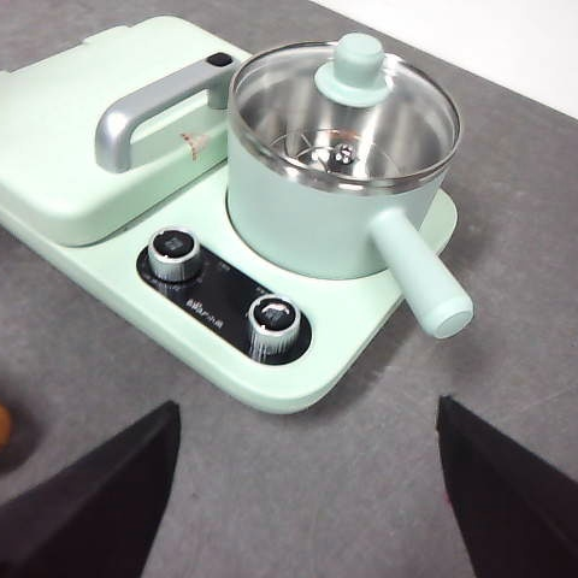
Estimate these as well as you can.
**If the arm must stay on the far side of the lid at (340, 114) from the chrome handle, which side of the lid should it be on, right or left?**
right

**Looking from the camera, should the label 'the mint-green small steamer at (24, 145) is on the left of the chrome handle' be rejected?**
no

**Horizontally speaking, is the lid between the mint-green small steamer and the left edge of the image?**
no

